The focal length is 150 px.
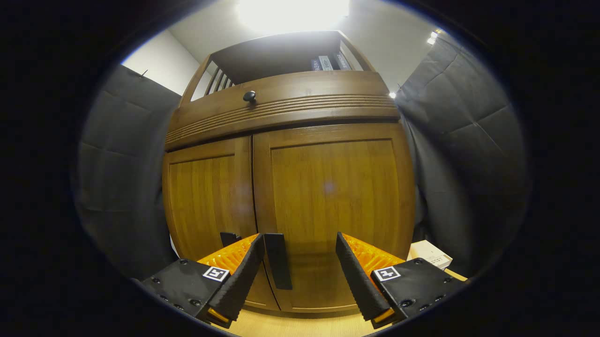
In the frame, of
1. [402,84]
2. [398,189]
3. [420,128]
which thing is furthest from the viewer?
[402,84]

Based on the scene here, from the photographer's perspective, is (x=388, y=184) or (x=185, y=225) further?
(x=185, y=225)

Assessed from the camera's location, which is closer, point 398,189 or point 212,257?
point 212,257

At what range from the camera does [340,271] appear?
20.9 centimetres

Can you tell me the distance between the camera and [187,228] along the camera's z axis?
0.246 metres

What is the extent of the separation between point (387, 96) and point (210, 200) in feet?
1.355

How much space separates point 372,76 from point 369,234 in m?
0.363

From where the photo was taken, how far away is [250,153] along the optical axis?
24.3cm

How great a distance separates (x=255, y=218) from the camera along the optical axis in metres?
0.233

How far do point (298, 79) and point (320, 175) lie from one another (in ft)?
0.739

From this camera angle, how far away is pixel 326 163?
0.229 metres

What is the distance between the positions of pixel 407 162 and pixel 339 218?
159mm

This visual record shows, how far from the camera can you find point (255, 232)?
0.228 meters

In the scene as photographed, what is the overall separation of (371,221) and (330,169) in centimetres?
11.8

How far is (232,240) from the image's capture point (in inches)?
7.81

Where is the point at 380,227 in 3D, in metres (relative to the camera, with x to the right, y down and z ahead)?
(0.131, 0.104, 0.210)

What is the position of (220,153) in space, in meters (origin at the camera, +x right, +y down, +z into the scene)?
(-0.150, -0.038, 0.249)

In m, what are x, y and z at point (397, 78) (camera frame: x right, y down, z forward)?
(0.850, -0.945, 0.875)

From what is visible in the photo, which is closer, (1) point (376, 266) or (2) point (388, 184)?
(1) point (376, 266)

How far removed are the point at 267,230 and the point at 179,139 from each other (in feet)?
1.019

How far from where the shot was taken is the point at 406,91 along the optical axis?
80.5 cm

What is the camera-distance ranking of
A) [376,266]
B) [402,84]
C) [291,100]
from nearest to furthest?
1. [376,266]
2. [291,100]
3. [402,84]

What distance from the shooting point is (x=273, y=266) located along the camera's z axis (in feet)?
0.662
